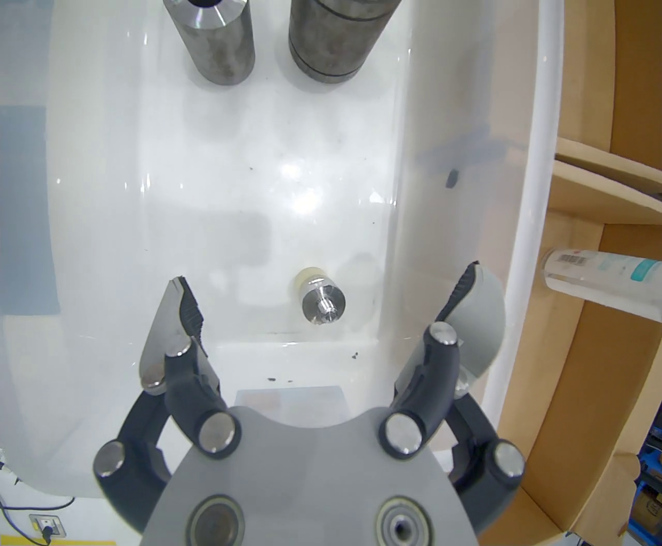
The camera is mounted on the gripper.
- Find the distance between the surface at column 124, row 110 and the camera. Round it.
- 0.14 metres
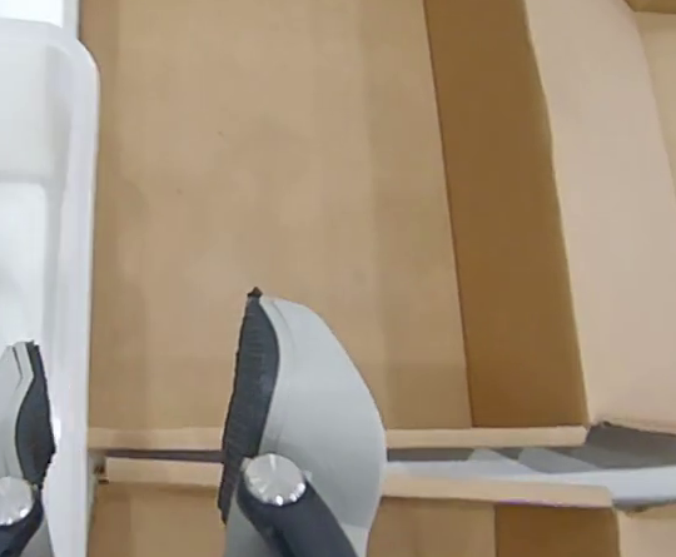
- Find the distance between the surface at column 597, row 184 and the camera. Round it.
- 0.34 metres
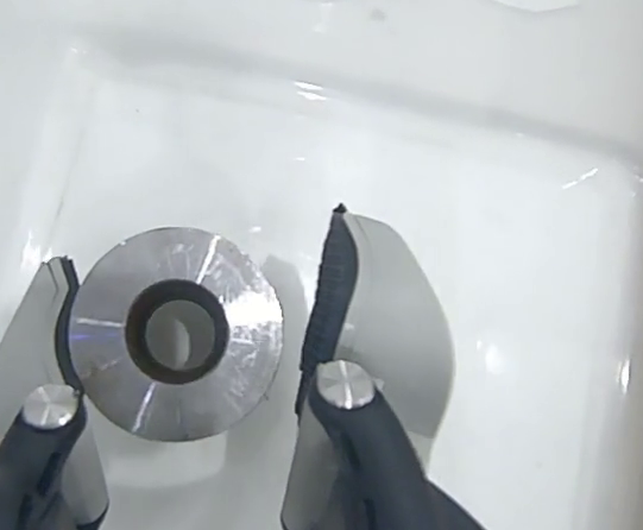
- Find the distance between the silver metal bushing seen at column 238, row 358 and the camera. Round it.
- 0.10 metres
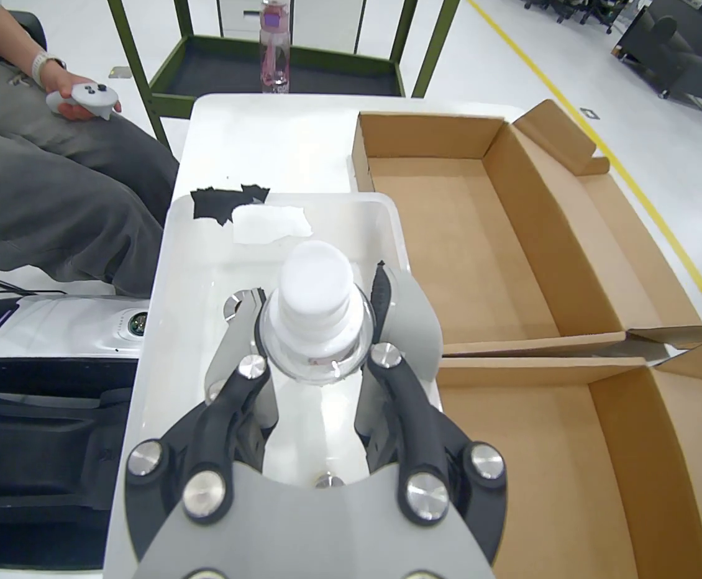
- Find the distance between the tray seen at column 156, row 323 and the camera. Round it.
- 0.19 metres
